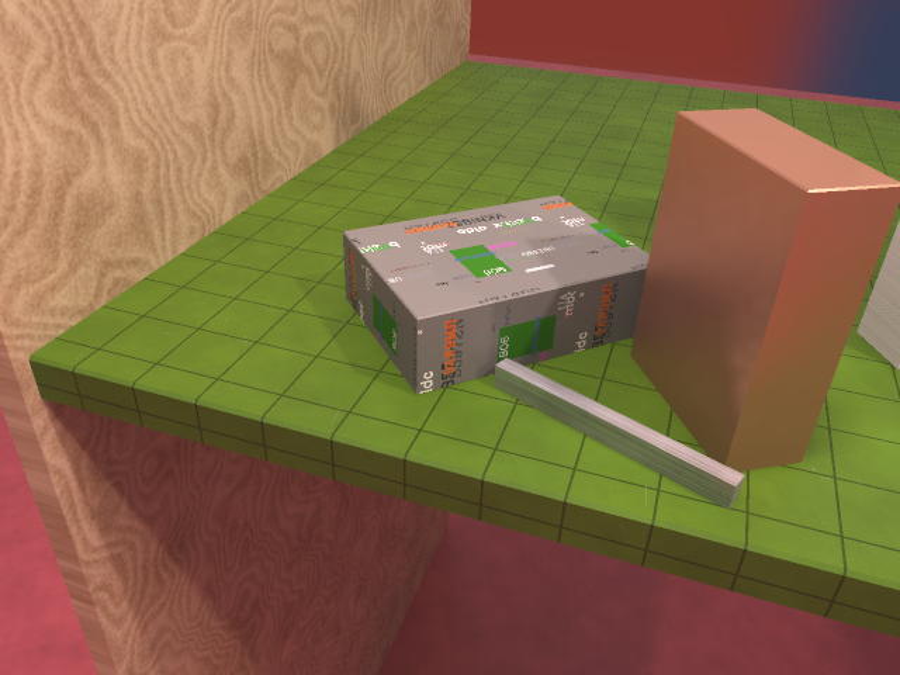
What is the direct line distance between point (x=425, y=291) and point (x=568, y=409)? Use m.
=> 0.09
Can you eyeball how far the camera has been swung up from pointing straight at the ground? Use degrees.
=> 57
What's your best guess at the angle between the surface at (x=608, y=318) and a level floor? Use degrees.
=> 90
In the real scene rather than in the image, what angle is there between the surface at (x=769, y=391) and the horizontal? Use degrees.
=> 90
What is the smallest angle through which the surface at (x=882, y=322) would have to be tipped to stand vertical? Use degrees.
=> 0
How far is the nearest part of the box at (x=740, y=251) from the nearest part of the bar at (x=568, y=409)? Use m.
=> 0.01
